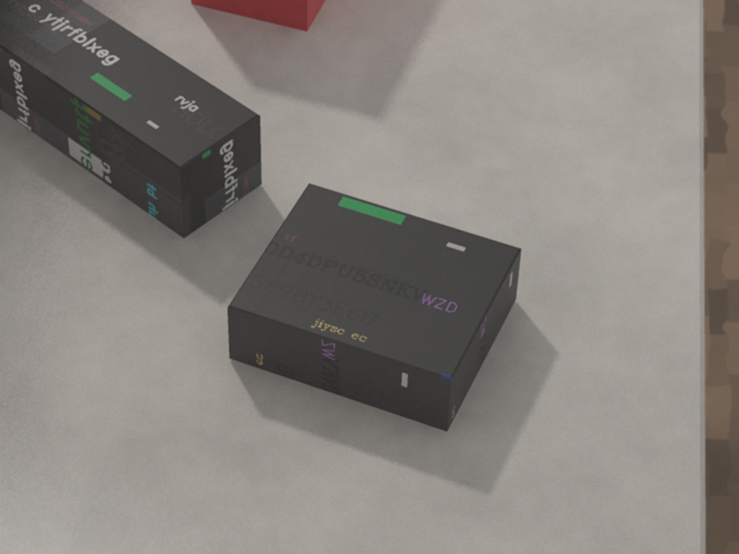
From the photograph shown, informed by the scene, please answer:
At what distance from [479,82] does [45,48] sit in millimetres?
179

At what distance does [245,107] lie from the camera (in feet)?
2.556

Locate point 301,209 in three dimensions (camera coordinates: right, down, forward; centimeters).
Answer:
(-2.5, -2.5, 75.3)

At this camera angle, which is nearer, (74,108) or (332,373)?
(332,373)

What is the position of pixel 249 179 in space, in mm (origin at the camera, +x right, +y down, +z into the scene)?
(-47, -38, 794)

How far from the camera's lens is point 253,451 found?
70.9cm

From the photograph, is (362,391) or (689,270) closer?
(362,391)

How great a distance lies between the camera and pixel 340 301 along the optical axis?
2.366 ft

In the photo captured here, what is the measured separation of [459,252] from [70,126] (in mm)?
167

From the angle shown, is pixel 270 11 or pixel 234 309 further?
pixel 270 11

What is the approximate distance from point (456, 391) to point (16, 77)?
0.744ft

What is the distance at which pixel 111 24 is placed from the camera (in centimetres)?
81.2

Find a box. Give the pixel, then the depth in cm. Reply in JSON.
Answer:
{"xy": [374, 305], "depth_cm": 72.0}

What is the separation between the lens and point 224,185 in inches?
30.82

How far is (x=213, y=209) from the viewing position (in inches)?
30.92

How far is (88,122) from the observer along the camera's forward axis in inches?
30.88

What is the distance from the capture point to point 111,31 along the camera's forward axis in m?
0.809

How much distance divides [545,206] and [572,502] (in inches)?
5.73
